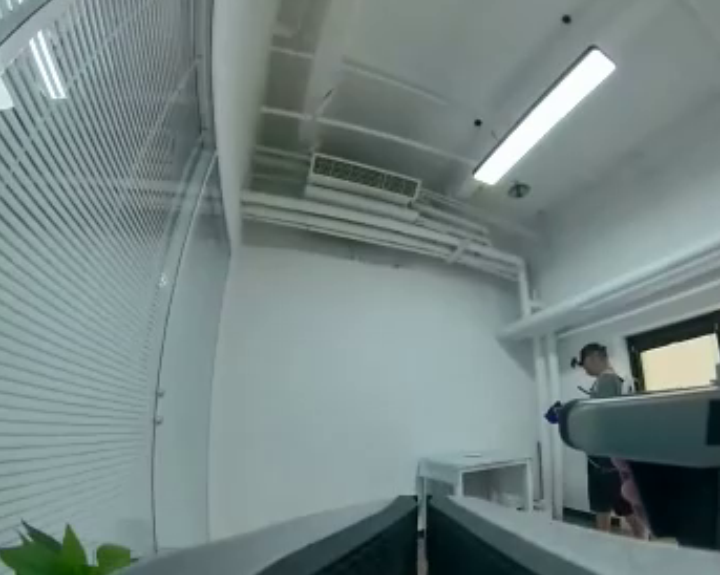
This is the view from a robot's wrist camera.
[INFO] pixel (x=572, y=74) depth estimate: 1.4 metres
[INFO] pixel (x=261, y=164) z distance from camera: 2.9 metres
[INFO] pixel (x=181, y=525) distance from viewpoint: 1.2 metres
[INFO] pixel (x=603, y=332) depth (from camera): 2.6 metres
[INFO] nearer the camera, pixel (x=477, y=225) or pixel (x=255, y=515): Pixel (x=255, y=515)
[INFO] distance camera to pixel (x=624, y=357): 2.3 metres
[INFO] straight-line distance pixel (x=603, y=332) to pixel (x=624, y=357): 0.3 metres
